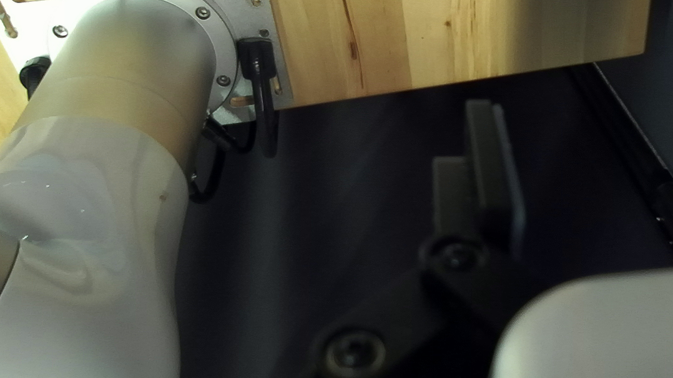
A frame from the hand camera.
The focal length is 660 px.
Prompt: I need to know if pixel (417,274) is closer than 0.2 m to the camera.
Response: Yes.

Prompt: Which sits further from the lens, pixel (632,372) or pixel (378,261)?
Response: pixel (378,261)

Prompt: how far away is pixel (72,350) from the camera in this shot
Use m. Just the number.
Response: 0.260

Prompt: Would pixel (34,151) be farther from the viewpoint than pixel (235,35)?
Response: No.

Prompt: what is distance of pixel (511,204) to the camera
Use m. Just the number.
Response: 0.109

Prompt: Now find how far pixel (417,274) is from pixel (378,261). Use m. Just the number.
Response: 0.554

